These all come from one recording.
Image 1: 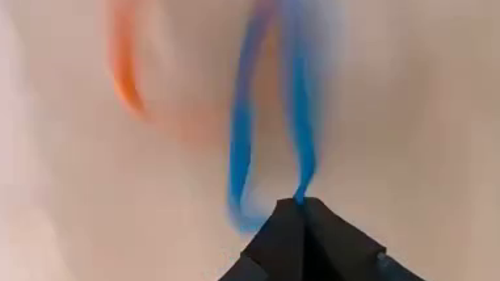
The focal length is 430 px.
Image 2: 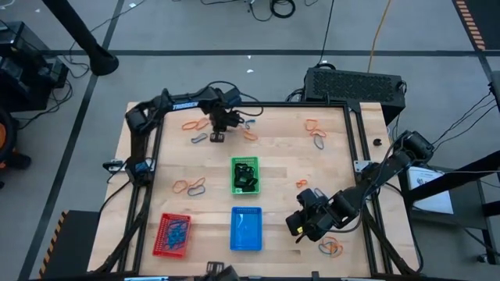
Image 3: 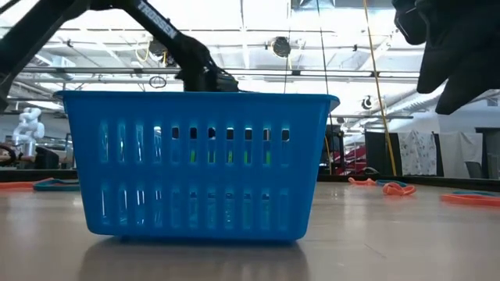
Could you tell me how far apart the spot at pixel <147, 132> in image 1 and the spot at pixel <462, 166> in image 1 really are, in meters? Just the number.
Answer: 0.101
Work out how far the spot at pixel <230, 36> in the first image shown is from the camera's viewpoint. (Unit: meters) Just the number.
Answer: 0.126
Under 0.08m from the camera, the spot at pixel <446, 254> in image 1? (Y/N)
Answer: N
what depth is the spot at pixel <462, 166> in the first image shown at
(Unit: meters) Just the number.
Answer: 0.134
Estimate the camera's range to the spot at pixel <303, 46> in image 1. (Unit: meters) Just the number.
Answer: 0.126
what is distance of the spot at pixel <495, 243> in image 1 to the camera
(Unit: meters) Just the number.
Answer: 0.140
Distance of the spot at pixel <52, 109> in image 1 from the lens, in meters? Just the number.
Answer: 0.134
